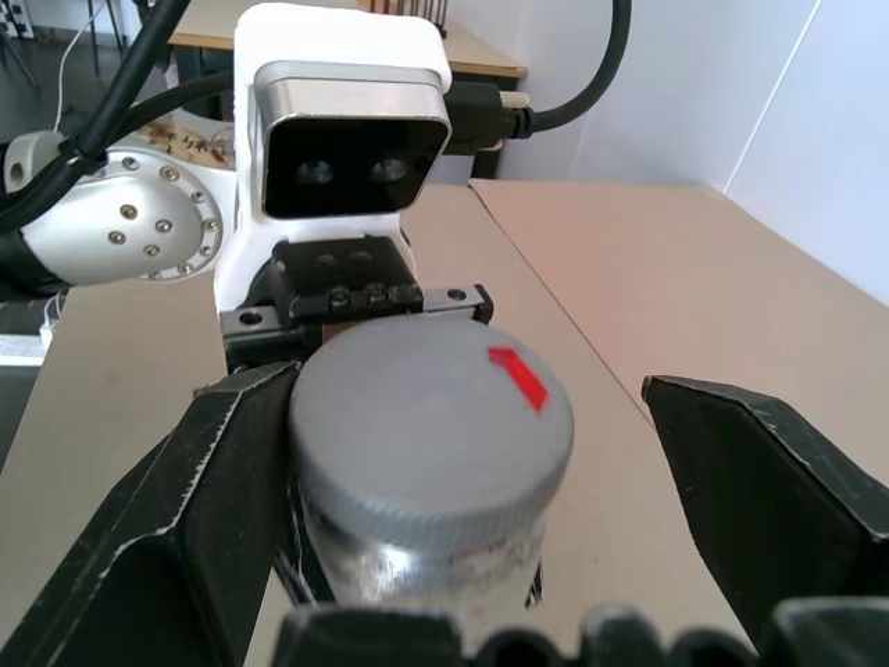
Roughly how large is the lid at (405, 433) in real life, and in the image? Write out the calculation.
Physical size ≈ 4.6 cm
Edge pixels: (292, 433), (572, 433)
Size in pixels = 572 − 292 = 280 px
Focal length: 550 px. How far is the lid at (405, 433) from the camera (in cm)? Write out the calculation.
Depth = focal length × physical size / size in pixels = 550 × 4.6 / 280 = 9.0 cm
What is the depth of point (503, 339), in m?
0.105
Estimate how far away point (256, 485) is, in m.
0.074
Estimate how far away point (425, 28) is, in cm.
12.1
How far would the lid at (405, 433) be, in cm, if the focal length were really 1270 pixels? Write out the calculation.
Depth = focal length × physical size / size in pixels = 1270 × 4.6 / 280 = 20.9 cm
